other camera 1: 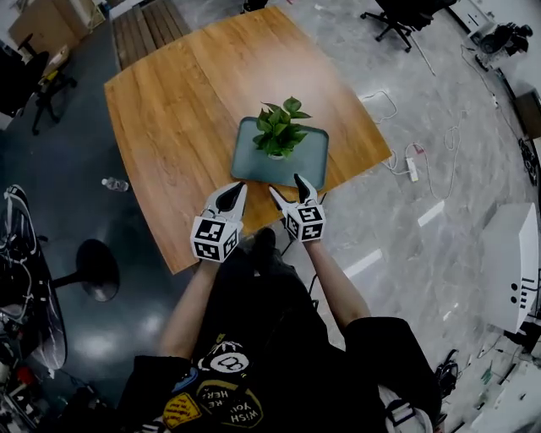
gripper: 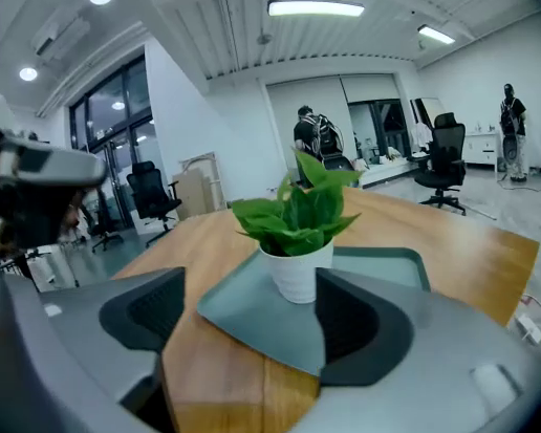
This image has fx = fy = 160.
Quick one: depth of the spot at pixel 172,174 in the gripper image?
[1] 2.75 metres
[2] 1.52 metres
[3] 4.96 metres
1
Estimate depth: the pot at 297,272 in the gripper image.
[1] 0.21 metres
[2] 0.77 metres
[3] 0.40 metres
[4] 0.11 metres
1
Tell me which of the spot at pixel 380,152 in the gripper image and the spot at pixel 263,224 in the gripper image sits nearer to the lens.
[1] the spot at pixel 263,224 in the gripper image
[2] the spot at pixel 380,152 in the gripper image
1
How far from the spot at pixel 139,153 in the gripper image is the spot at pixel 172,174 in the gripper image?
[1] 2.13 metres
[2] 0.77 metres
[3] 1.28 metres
3
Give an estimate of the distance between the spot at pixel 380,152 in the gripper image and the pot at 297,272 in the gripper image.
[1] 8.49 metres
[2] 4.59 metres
2
